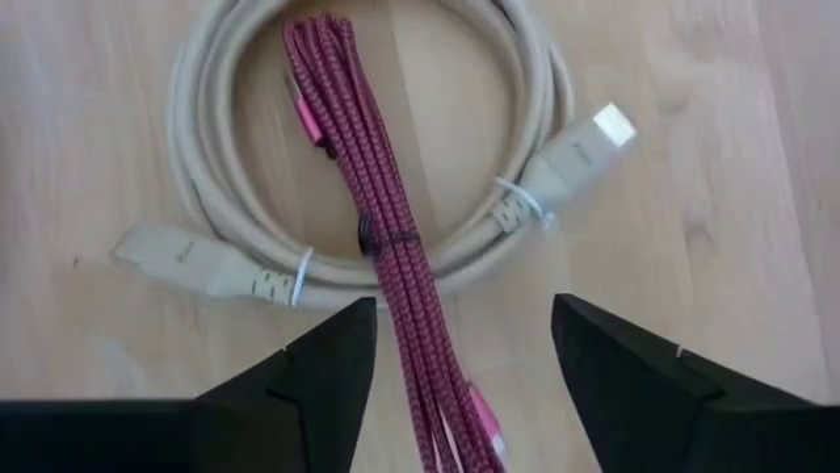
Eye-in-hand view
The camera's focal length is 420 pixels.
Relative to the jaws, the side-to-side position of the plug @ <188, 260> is 85 mm to the left.
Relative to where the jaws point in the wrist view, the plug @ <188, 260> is 2 mm up.
